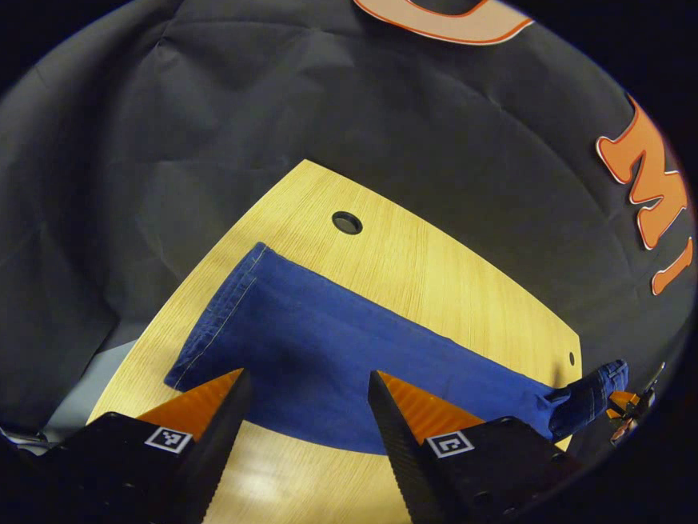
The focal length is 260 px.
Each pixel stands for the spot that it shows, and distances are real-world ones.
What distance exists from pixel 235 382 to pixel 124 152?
23.81 inches

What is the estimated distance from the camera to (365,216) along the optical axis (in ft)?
1.45

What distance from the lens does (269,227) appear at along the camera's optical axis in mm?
339

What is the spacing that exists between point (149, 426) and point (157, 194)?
0.61 metres

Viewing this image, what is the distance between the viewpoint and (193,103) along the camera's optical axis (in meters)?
0.33

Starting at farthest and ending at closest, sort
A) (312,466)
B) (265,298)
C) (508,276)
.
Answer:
(508,276) → (265,298) → (312,466)

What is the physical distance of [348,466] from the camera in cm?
17.7

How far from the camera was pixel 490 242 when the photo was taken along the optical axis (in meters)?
0.49

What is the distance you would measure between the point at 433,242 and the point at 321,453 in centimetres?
43.8

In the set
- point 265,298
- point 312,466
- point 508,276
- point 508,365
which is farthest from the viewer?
point 508,276

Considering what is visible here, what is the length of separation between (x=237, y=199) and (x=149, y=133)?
285mm

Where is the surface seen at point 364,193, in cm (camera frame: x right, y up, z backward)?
(3.2, 15.2, -48.2)

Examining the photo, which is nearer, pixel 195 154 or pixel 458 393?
pixel 458 393

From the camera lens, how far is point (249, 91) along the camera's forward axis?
33.4 cm

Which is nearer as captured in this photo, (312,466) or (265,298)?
(312,466)

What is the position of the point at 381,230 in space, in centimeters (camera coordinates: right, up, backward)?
(5.8, 6.3, -43.9)

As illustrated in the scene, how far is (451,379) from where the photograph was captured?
0.30 metres

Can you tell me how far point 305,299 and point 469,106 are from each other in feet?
1.26

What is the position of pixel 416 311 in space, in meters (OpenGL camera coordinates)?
(0.100, -0.080, -0.357)

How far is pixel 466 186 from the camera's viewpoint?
1.329 ft

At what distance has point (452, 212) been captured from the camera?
0.47 m

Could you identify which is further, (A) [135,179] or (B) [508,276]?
(B) [508,276]

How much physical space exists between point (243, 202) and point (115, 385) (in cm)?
50.1
